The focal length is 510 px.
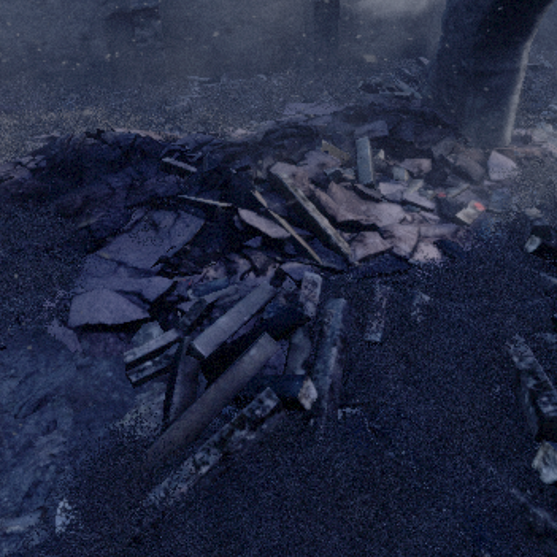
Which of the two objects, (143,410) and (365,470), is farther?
(143,410)

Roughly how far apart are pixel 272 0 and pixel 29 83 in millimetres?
6554

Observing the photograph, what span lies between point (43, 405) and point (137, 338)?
978 millimetres

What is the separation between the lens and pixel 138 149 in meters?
7.48

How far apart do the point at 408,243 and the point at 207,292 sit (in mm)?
2444

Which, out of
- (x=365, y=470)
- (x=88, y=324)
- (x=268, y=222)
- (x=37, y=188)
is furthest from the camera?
(x=37, y=188)

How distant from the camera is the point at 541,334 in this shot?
4.83 meters

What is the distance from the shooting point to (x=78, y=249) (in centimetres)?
599

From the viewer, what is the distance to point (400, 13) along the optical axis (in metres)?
13.1

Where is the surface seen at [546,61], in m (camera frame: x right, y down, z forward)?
(7.02, -5.74, 12.96)

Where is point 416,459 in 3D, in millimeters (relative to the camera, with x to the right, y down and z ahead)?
(986, 1262, 4026)

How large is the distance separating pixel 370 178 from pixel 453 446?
4223mm

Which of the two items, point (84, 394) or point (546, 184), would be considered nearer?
point (84, 394)

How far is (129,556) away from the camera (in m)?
3.48

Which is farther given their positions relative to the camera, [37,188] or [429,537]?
[37,188]

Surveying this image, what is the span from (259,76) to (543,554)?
11.6 meters

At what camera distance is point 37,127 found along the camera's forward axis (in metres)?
9.55

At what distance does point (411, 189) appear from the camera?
7522 mm

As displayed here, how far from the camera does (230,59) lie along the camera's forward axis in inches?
508

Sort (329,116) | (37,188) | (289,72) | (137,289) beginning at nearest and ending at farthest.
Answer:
(137,289) → (37,188) → (329,116) → (289,72)

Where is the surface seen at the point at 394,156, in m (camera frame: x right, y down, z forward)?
(1.94, -2.09, 8.43)

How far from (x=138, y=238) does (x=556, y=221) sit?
5.02 m

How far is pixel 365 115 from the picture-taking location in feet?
28.5
